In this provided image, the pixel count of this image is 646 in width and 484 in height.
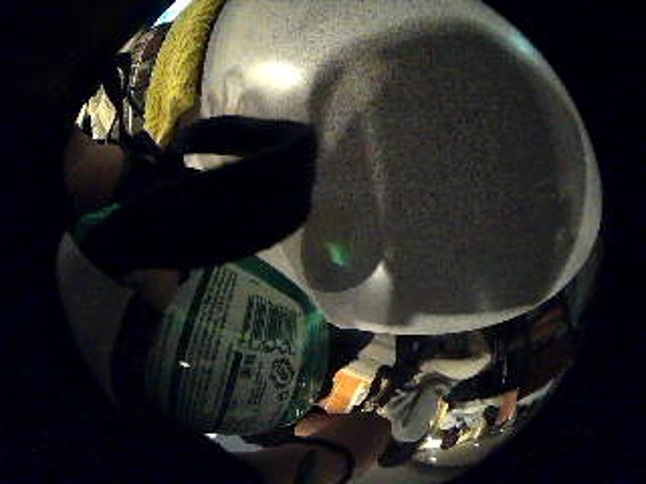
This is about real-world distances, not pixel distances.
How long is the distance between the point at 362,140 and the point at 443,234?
0.037 metres

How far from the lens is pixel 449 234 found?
0.126 ft

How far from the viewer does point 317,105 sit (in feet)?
0.129

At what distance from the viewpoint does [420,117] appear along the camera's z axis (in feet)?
0.092

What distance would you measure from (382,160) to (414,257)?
0.034m

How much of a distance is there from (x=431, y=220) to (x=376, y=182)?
0.066ft

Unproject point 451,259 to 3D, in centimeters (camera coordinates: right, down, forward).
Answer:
(4.1, 0.9, 4.1)

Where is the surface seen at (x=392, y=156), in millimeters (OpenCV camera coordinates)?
(18, -21, 37)

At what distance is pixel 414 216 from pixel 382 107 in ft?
0.107

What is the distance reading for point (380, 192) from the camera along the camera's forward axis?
0.045 metres

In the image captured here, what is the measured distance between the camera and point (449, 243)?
0.039 metres

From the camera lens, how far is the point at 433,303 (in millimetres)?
52

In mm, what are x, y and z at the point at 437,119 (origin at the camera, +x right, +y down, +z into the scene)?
(27, -28, 26)

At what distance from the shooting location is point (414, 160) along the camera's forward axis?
0.114ft

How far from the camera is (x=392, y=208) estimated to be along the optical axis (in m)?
0.045

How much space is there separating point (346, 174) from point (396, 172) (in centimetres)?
1.6

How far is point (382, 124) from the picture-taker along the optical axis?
0.112 ft

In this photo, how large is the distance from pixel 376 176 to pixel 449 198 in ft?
0.072
